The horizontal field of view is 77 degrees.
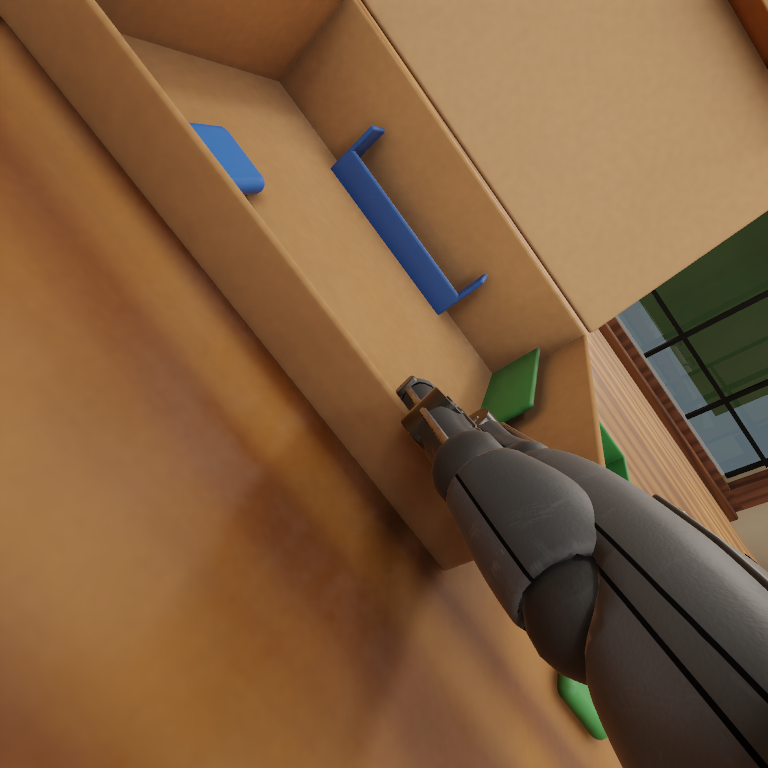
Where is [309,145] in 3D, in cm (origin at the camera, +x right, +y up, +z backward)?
(-4.0, 12.7, -25.5)

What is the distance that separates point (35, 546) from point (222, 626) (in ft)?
0.124

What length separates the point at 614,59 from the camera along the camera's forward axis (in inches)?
9.54

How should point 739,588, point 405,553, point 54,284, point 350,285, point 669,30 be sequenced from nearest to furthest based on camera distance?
point 739,588 < point 54,284 < point 405,553 < point 350,285 < point 669,30

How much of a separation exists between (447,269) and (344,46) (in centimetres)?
12.7

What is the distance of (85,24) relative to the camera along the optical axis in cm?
12.7

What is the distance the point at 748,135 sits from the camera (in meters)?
0.246

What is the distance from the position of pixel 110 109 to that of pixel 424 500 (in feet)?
0.480

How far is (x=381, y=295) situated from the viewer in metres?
0.229

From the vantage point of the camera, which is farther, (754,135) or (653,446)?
(653,446)

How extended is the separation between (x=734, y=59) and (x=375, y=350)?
0.773 ft

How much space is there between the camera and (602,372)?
0.661 metres

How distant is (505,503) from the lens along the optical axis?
0.086 meters

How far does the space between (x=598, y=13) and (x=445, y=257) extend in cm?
13.7

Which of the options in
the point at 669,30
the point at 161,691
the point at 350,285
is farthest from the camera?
the point at 669,30

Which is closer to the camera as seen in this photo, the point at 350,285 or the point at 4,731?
the point at 4,731

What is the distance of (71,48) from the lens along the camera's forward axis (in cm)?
13.1

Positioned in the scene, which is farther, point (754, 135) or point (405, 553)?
point (754, 135)

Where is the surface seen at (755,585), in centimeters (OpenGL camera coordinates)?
(4.8, -2.6, -6.2)

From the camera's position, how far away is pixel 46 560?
8.1 cm

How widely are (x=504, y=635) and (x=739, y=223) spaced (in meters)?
0.242

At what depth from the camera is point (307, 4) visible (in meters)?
0.227

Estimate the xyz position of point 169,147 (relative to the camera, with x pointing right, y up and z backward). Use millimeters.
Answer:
(-60, 66, -133)
